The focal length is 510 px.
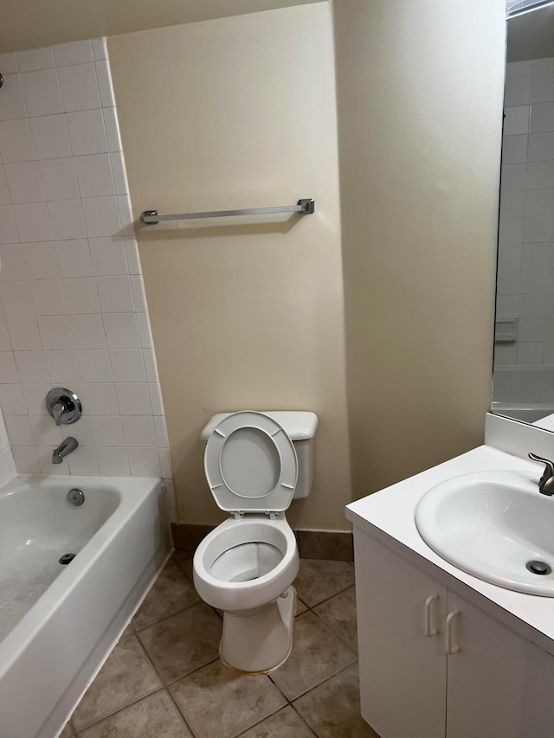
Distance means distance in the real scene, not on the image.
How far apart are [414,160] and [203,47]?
877 millimetres

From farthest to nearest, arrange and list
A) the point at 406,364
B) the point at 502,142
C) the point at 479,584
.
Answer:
the point at 406,364 → the point at 502,142 → the point at 479,584

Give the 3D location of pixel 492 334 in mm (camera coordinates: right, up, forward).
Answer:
(699, 112, 1646)

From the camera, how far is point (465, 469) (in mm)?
1508

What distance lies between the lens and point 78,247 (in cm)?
213

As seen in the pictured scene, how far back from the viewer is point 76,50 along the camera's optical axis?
191 cm

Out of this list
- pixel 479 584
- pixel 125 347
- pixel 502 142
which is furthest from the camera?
pixel 125 347

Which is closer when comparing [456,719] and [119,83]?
[456,719]

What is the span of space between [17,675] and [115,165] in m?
1.76

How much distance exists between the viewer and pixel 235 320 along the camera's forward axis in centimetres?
211

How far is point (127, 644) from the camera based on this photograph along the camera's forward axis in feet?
6.40

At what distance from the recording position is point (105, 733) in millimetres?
1610

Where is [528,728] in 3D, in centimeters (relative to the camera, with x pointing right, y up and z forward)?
(50, -71, 101)

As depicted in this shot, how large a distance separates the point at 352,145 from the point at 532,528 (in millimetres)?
1365

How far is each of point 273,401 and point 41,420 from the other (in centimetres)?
113

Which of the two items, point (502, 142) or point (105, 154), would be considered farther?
point (105, 154)

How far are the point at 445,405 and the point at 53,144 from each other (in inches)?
71.5

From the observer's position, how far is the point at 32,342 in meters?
2.29

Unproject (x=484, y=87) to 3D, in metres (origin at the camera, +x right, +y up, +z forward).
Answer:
(0.60, 0.82, 1.48)

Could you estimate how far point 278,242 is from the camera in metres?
1.99

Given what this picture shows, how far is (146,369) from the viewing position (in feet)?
7.35

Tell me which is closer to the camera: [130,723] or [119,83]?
[130,723]

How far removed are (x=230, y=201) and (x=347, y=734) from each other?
186 cm
